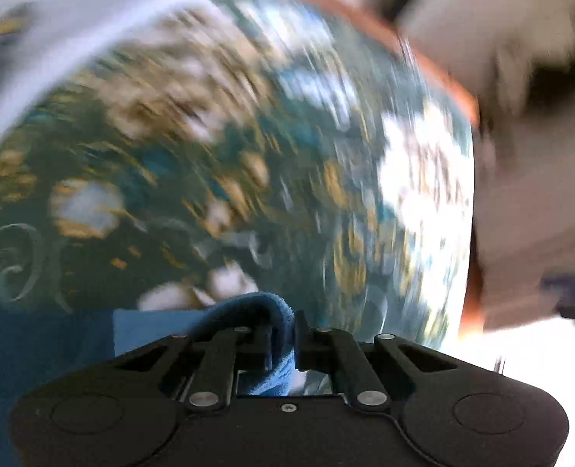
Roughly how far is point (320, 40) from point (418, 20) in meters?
1.211

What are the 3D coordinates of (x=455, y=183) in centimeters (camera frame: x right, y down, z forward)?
(27.8, -8.6, 41.6)

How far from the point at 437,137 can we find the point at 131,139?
0.470 m

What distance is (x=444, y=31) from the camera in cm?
110.6

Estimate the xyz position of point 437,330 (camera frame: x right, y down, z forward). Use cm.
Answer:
(18.1, 11.5, 29.9)

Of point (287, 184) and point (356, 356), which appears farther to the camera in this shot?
point (287, 184)

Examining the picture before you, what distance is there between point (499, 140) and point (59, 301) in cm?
157.7

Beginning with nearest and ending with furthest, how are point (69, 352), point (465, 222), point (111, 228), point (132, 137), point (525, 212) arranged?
point (69, 352) < point (111, 228) < point (132, 137) < point (465, 222) < point (525, 212)

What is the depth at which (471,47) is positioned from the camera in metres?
1.121

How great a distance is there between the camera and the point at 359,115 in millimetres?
381

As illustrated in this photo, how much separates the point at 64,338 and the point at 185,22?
1.546 ft

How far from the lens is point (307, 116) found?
13.54 inches

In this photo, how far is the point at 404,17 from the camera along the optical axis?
43.93 inches

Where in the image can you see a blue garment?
(247, 308)

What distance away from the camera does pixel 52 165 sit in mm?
219

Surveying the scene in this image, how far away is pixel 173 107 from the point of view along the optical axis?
286mm

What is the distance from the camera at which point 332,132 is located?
347 mm

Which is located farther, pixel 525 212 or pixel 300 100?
pixel 525 212
